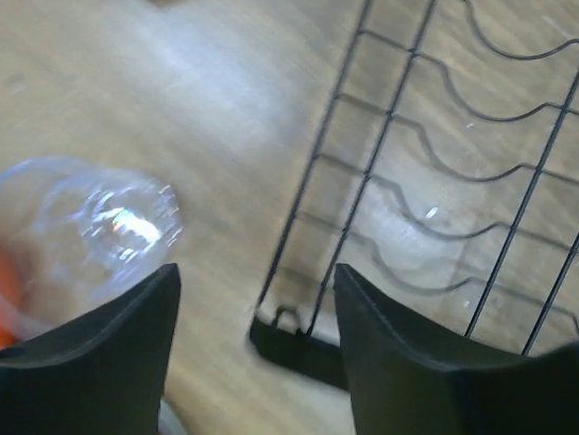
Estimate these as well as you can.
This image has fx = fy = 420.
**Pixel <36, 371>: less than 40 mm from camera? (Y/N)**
N

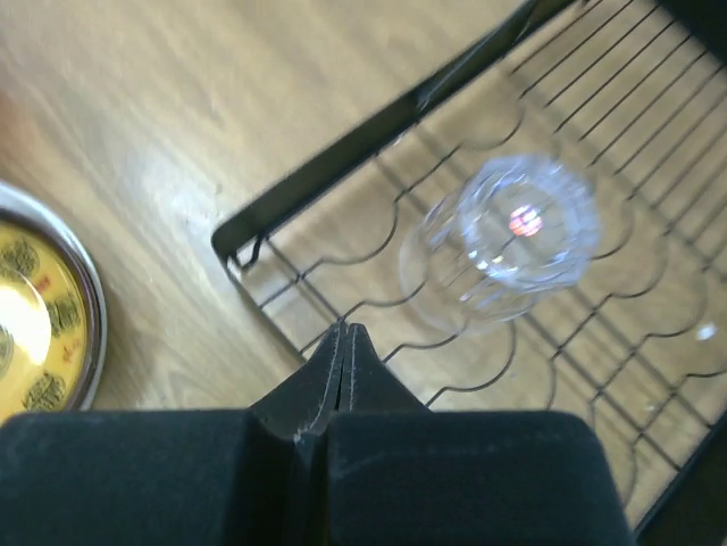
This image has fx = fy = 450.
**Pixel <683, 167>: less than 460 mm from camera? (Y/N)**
Y

